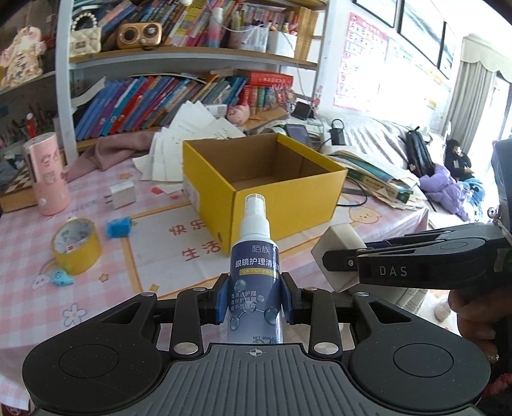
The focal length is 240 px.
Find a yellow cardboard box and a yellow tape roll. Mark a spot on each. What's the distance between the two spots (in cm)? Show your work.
Yellow cardboard box: at (299, 182), depth ≈ 35.4 cm
Yellow tape roll: at (80, 246), depth ≈ 27.9 cm
Difference in the image plane ≈ 33.6 cm
Depth difference = 35.4 − 27.9 = 7.5 cm
Distance = √(difference in the image plane² + depth difference²) = √(33.6² + 7.5²) = 34.4 cm
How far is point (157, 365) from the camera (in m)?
0.05
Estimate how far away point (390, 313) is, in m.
0.07
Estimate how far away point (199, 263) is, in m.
0.35
